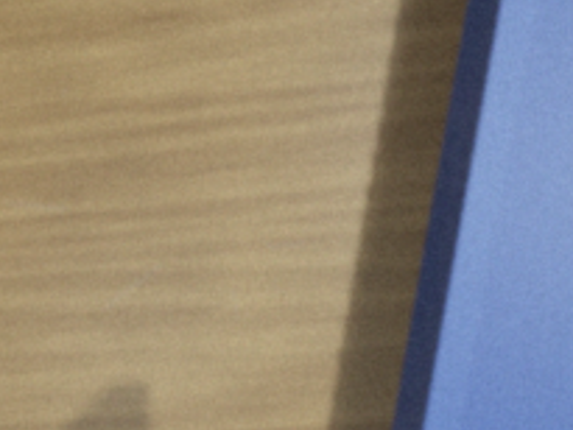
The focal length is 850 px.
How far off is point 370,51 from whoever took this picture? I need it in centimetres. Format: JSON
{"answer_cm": 20.8}

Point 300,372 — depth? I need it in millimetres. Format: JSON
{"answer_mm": 207}

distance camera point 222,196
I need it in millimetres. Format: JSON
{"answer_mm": 207}

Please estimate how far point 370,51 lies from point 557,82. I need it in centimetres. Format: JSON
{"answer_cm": 4.2}

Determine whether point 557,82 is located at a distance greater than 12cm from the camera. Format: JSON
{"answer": true}

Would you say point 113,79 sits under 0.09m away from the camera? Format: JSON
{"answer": false}

